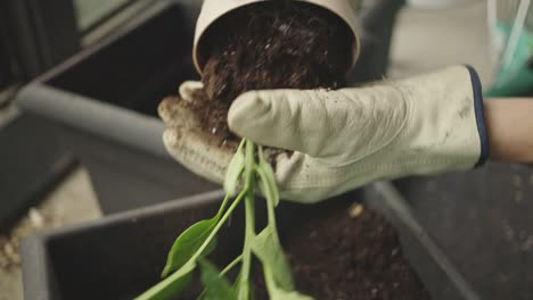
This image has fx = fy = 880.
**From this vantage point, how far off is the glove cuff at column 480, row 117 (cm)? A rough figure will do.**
62 cm

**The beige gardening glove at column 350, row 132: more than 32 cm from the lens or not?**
yes

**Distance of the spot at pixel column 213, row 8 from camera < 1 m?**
yes

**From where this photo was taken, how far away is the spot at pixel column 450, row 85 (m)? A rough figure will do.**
0.63 m

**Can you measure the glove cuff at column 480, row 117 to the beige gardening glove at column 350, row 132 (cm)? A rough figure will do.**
10 cm

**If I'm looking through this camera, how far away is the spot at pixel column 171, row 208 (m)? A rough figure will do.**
0.68 m

